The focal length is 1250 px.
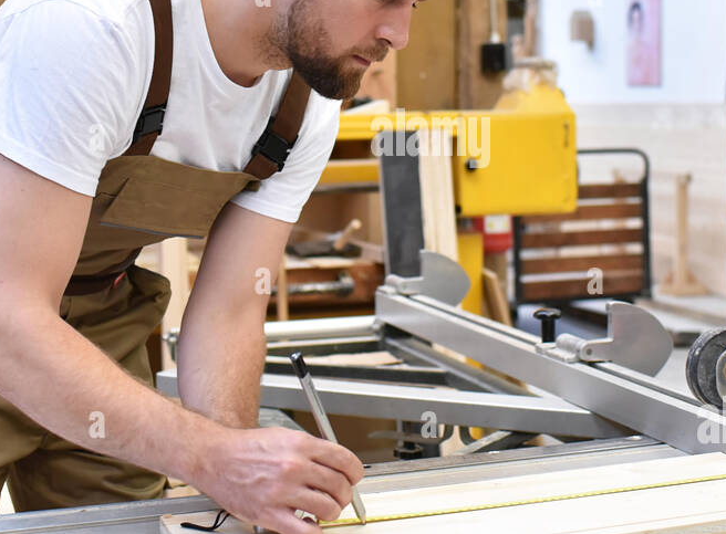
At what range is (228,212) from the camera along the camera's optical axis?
1.79 meters

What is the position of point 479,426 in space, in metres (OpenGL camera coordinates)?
(0.17, -0.24, -1.87)

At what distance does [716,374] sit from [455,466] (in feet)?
1.27

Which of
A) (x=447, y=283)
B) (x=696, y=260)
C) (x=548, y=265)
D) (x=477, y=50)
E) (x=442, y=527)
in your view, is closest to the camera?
(x=442, y=527)

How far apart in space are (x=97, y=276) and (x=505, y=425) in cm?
64

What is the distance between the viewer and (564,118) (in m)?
3.68

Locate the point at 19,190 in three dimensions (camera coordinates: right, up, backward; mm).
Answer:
(-365, 82, -1350)

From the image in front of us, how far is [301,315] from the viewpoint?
3703 millimetres

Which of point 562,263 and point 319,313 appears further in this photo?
point 562,263

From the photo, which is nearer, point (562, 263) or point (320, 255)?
point (320, 255)

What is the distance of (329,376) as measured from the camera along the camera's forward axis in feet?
7.22

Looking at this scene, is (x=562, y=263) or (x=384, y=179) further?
(x=562, y=263)

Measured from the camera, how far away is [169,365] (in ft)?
9.39

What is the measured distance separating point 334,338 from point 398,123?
949 mm

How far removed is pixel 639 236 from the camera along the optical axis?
577cm

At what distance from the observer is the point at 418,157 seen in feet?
11.1

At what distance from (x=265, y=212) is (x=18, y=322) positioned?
19.9 inches

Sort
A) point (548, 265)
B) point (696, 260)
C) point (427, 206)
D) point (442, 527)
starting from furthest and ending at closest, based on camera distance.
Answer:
point (696, 260), point (548, 265), point (427, 206), point (442, 527)

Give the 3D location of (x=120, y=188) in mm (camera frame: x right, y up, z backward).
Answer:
(-308, 101, -1609)

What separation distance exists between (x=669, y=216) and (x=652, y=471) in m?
6.09

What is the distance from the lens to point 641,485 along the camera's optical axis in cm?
145

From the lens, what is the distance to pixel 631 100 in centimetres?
771

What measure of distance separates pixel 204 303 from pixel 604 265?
4.12m
